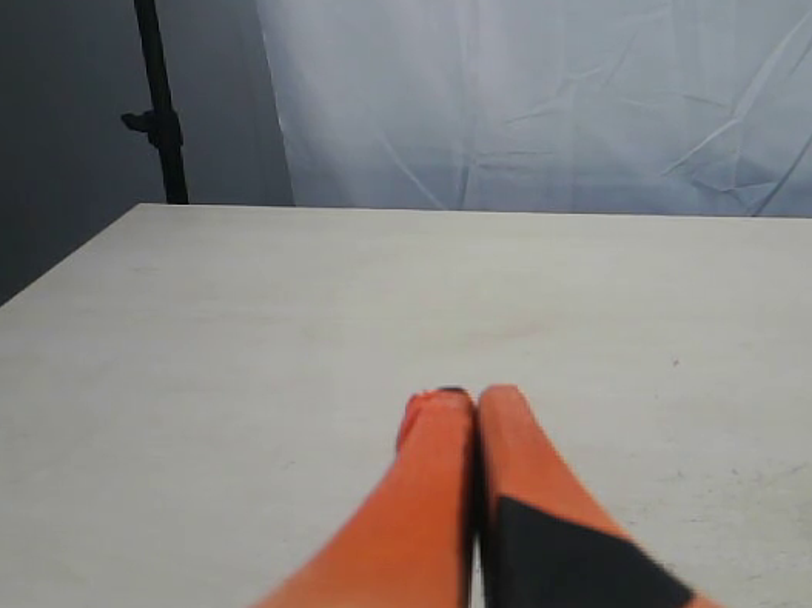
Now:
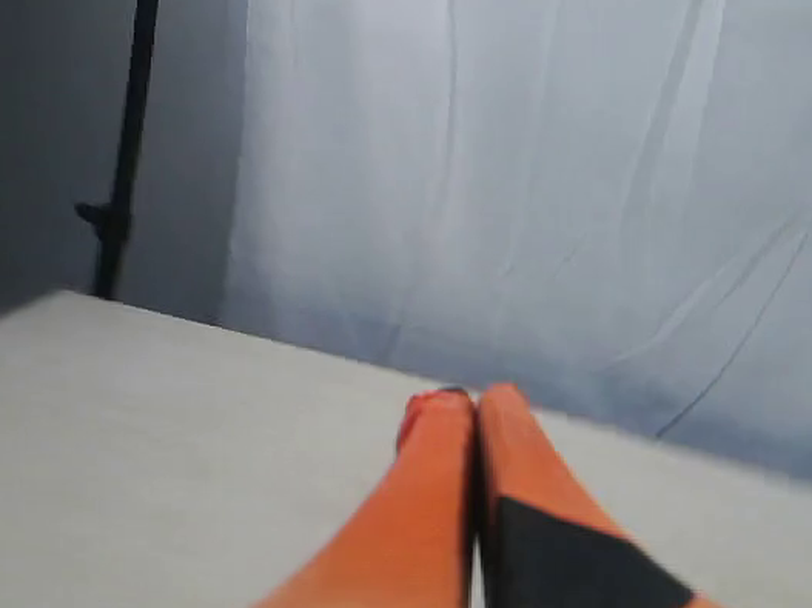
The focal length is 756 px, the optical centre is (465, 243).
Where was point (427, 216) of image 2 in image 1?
[466, 45]
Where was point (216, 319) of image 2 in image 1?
[287, 200]
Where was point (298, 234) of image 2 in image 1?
[341, 97]
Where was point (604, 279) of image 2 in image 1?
[668, 66]
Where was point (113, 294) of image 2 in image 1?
[185, 197]
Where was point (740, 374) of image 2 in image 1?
out of view
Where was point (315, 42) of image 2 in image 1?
out of view
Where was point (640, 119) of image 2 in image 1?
out of view
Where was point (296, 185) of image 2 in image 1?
[326, 46]
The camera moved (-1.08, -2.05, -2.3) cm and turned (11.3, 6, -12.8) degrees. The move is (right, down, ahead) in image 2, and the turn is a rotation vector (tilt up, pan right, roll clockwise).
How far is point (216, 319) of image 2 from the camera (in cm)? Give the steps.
Match in image 1: (287, 200)
Lens distortion: small
Without the rotation = (287, 200) rotated by (-11.3, -6, 12.8) degrees = (198, 301)
Shift in x = 198 − 216 = -18 px
Pixels from centre = 198 − 465 = -267 px
Depth = (focal length × move right − pixels from centre × move ahead) / shift = (756 × (-1.08) − (-267) × (-2.3)) / (-18) = (-816.48 − 614.1) / (-18) = -1430.58 / (-18) = 79.5 cm
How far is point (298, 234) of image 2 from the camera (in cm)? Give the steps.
Match in image 1: (341, 97)
Lens distortion: small
Without the rotation = (341, 97) rotated by (-11.3, -6, 12.8) degrees = (281, 213)
Shift in y = 213 − 234 = -21 px
Pixels from centre = 213 − 243 = -30 px
Depth = (focal length × move down − pixels from centre × move ahead) / shift = (756 × (-2.05) − (-30) × (-2.3)) / (-21) = (-1549.8 − 69) / (-21) = -1618.8 / (-21) = 77.1 cm
